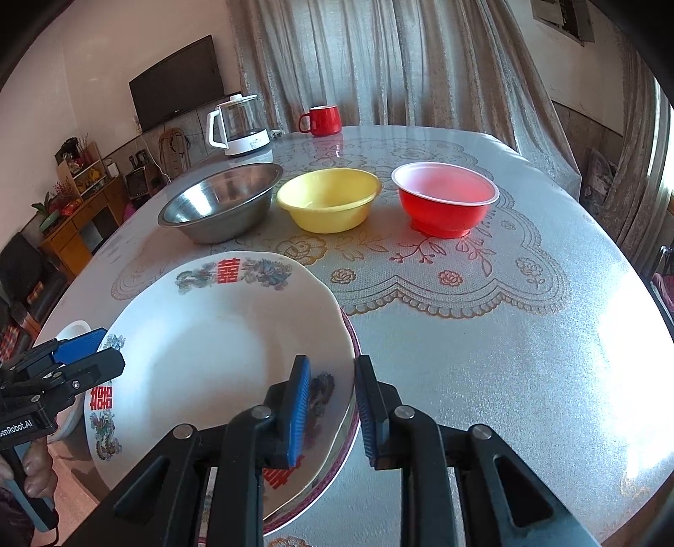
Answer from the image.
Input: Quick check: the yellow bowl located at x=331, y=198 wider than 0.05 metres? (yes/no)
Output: yes
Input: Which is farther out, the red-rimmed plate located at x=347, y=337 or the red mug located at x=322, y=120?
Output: the red mug
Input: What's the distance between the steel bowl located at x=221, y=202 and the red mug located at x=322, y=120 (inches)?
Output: roughly 17.8 inches
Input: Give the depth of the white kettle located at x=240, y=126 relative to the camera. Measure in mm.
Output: roughly 563 millimetres
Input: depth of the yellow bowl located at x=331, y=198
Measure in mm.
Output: roughly 312 millimetres
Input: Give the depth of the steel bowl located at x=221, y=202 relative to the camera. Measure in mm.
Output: roughly 337 millimetres
